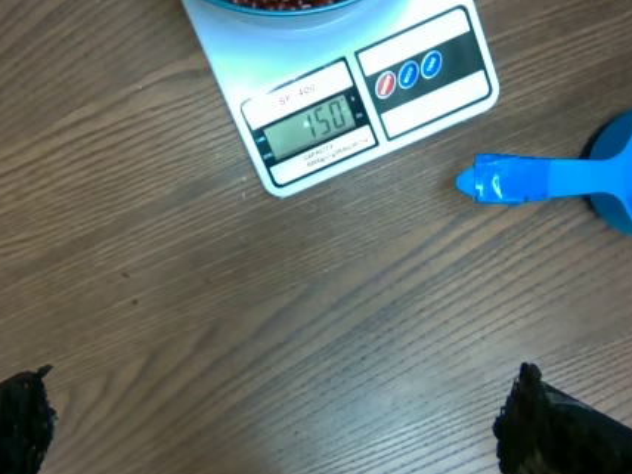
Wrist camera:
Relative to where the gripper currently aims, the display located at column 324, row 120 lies 24mm right and 5mm up.
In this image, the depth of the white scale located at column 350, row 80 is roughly 281mm.
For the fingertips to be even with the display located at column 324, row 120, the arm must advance 218mm.
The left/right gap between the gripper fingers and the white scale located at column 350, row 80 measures 39mm right.
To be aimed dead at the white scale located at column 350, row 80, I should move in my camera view up.
